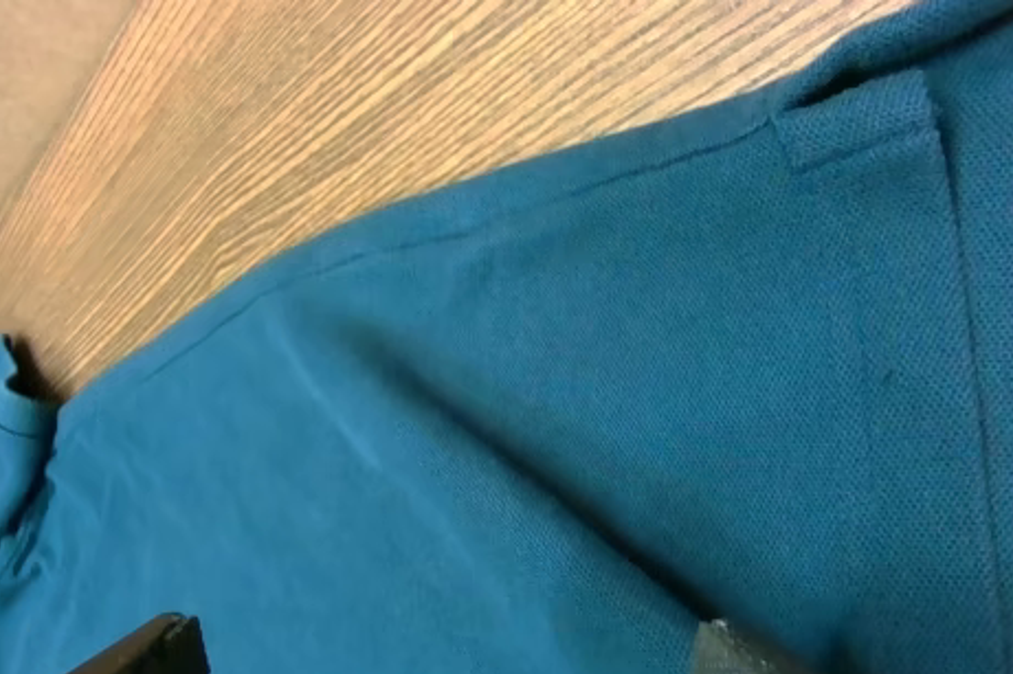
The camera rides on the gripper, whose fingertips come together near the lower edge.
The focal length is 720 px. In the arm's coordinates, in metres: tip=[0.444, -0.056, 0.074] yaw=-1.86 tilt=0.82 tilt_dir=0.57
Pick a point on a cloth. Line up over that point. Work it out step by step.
Cloth: pixel (611, 402)
Going straight down, the gripper lands at: (673, 573)
Offset right in the image ≈ -0.017 m
Offset up in the image ≈ 0.039 m
Image right, in the arm's axes = (cos(yaw), sin(yaw)) = (cos(-1.86), sin(-1.86)) = (-0.285, -0.958)
Image up, in the arm's axes = (-sin(yaw), cos(yaw)) = (0.958, -0.285)
Move = offset right × image right + offset up × image up = -0.017 × (-0.285, -0.958) + 0.039 × (0.958, -0.285) = (0.042, 0.005) m
Goal = tip + move = (0.444, -0.056) + (0.042, 0.005) = (0.486, -0.051) m
Length of the move = √(0.042² + 0.005²) = 0.042 m
Lined up before the move (within 0.02 m)? 0.042 ≥ 0.02, so no
